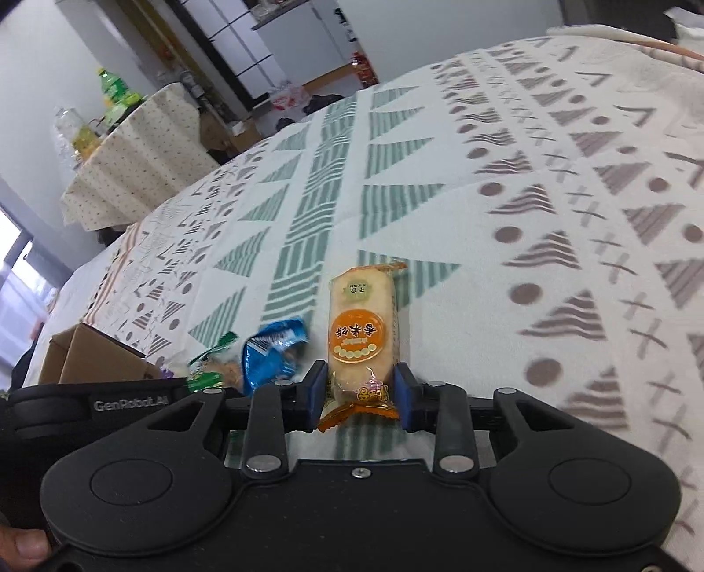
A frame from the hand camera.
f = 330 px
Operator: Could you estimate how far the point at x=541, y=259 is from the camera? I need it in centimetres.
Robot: about 16.5 centimetres
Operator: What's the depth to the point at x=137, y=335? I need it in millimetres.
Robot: about 342 millimetres
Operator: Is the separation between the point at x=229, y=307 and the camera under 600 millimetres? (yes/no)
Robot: yes
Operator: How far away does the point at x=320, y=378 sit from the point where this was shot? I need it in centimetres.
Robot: about 11.7 centimetres
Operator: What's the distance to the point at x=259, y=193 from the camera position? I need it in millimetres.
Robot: about 402 millimetres
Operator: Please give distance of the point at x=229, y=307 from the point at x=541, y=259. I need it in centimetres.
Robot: about 24.8 centimetres
